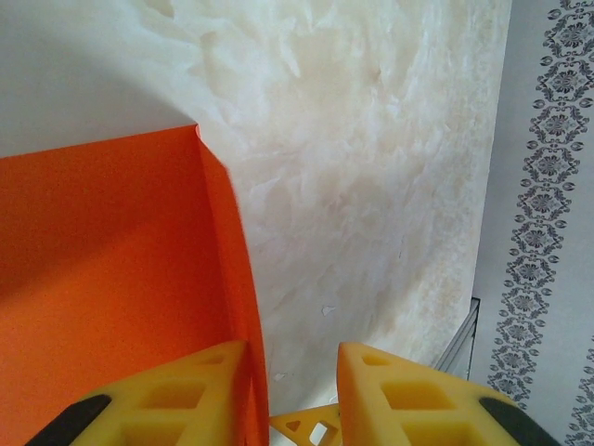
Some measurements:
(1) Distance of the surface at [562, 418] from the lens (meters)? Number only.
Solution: 0.631
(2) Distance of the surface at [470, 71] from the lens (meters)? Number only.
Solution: 0.388
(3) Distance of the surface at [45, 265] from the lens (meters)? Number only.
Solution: 0.104
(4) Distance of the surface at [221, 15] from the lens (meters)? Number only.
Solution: 0.135
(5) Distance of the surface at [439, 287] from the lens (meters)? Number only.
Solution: 0.442
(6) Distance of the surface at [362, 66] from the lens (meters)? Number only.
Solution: 0.218
